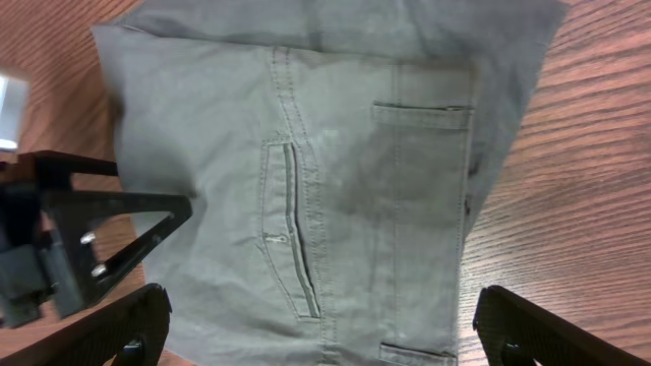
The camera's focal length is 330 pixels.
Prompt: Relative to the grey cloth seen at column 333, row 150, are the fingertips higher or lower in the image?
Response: lower

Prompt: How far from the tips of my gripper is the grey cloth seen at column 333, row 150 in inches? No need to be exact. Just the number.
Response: 5

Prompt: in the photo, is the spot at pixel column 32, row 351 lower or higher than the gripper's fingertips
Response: lower

